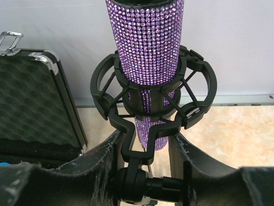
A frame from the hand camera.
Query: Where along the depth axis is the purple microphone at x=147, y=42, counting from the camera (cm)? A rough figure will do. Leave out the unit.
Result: 10
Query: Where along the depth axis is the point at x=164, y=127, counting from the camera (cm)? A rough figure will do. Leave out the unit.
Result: 12
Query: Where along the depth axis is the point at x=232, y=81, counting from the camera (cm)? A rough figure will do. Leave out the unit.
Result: 40
